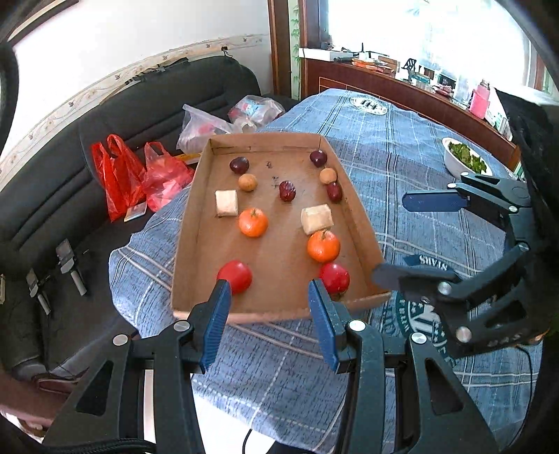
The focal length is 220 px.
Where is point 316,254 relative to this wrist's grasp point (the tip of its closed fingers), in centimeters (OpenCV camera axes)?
(4.9, -0.8, 8.7)

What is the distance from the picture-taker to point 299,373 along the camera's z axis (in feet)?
0.528

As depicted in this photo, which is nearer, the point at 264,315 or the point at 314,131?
the point at 264,315

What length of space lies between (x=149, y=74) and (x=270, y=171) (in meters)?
1.084

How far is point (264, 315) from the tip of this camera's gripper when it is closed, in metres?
0.052

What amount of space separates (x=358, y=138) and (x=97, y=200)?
1.025m

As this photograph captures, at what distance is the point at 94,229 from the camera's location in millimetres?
757

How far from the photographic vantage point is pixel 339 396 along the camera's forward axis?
5.57 inches

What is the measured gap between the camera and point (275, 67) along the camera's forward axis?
114.2cm

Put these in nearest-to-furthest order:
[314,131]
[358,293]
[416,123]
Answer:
[358,293] → [314,131] → [416,123]

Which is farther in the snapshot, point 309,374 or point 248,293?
point 248,293

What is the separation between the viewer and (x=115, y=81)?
2.366 ft

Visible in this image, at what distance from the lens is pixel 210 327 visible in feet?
0.260

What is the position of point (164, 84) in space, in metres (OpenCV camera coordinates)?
(-0.523, -0.723, 0.807)

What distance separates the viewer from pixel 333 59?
2.576 feet

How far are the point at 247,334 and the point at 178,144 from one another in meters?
0.930

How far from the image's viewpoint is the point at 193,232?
0.804ft

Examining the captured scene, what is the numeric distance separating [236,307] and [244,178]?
17.0cm

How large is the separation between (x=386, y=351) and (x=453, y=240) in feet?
0.993

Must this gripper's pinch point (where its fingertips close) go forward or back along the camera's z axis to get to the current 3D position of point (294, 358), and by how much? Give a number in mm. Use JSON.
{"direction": "forward", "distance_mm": 41}

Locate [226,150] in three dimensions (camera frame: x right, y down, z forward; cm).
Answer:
(-7.7, -14.1, 36.4)

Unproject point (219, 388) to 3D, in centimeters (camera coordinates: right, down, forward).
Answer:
(-4.5, 14.5, 15.3)

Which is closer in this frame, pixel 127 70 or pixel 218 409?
pixel 218 409

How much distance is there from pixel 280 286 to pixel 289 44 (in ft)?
5.051

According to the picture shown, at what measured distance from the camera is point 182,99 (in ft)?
2.908

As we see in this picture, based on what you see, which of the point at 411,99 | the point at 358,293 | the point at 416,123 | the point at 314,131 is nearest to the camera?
the point at 358,293

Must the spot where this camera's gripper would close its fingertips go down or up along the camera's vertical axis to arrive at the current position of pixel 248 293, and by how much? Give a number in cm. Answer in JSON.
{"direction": "down", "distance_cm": 3.0}
